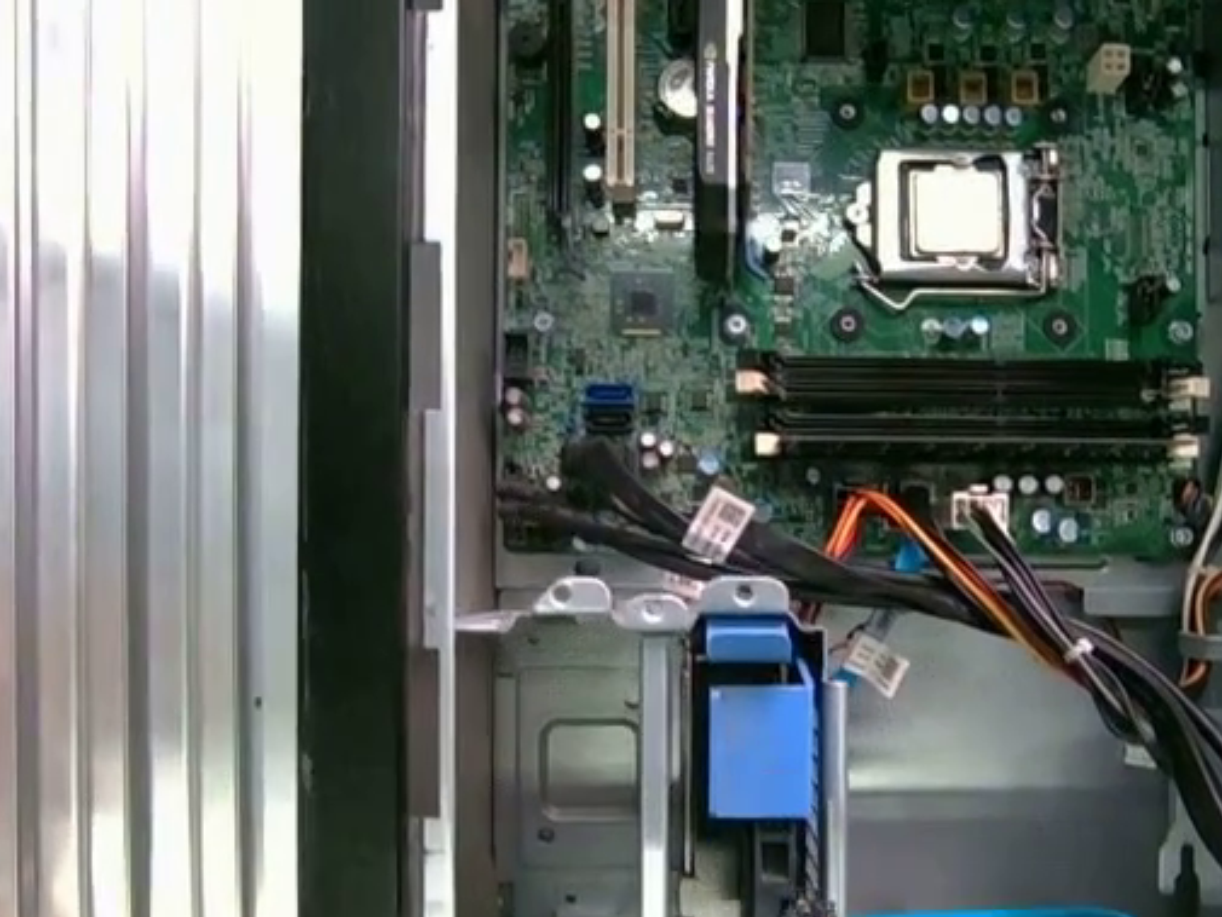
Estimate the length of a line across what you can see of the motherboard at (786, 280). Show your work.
Real span ≈ 24.3 cm
Opposite edges: (504, 280), (1196, 280)
Span in the image = 1196 - 504 = 692 px
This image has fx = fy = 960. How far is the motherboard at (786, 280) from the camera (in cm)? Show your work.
Depth = focal length × real span / span in the image = 960 × 24.3 / 692 = 33.7 cm
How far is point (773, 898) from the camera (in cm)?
19.5
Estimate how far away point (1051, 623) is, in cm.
27.8
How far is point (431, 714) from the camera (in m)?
0.177
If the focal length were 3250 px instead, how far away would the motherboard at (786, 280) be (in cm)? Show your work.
Depth = focal length × real span / span in the image = 3250 × 24.3 / 692 = 114.1 cm
